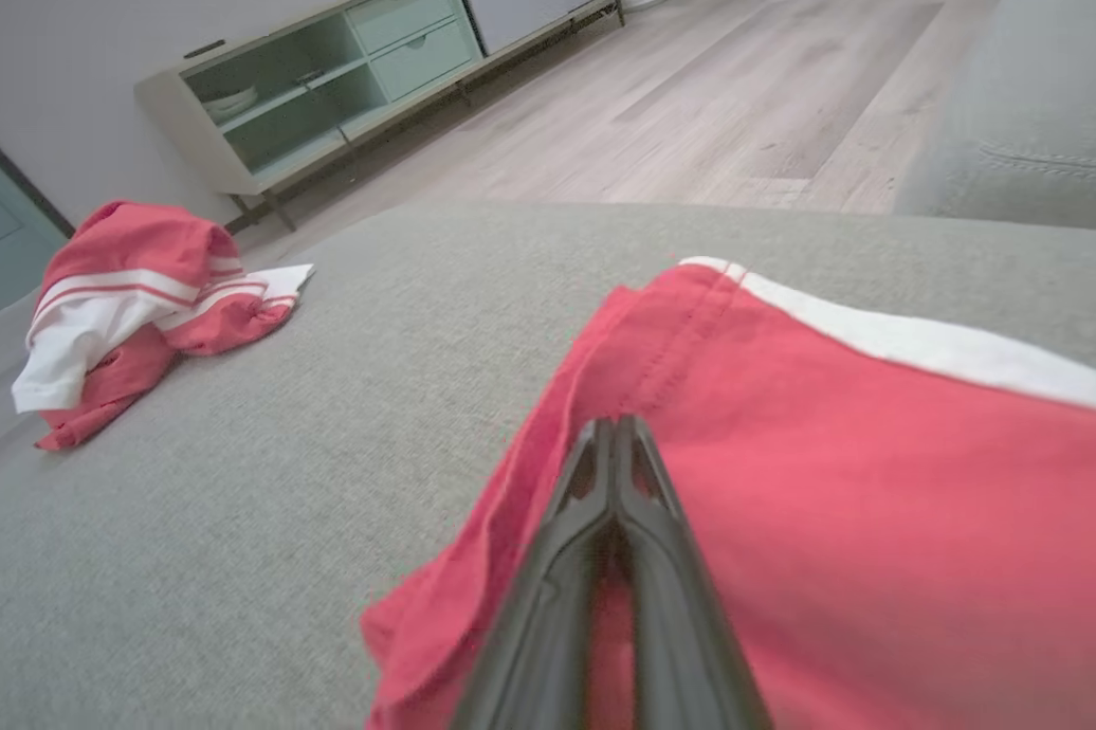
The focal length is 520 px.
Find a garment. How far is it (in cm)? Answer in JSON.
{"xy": [148, 297], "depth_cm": 28.6}
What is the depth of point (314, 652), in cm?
13.7
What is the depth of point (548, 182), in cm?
134.8
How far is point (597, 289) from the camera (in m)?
0.229
